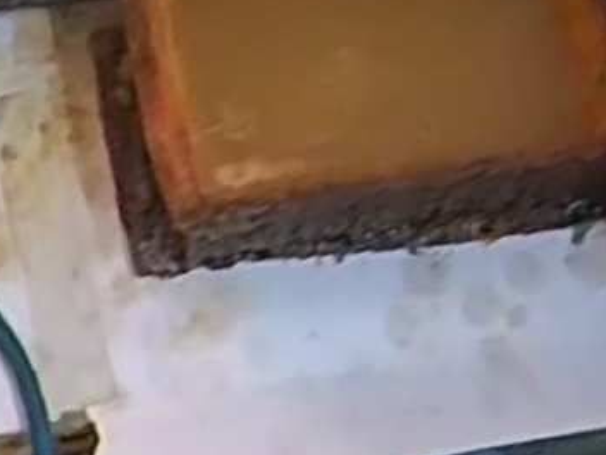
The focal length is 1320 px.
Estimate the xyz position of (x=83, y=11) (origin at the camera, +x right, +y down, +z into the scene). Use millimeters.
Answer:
(-102, -101, 611)

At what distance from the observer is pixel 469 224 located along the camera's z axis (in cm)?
59.2

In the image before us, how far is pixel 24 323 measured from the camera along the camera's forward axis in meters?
0.556

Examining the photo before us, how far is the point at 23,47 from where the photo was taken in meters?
0.605

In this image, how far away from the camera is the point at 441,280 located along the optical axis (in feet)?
1.943

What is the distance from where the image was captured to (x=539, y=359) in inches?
22.88

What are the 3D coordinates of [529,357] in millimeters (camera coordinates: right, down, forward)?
(98, 56, 581)

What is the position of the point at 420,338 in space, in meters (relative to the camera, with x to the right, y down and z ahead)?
(0.051, 0.048, 0.576)

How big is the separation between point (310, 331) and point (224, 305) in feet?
0.129

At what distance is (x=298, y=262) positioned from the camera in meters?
0.587

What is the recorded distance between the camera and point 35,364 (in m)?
0.551

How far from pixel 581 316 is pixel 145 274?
0.192m

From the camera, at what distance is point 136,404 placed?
21.47 inches

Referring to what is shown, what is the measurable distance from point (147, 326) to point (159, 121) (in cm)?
9.2

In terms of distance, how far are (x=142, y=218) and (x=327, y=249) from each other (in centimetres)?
8.3

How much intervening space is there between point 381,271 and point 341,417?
7.6 centimetres

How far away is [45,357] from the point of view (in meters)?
0.553

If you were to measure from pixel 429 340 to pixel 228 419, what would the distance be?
95 mm
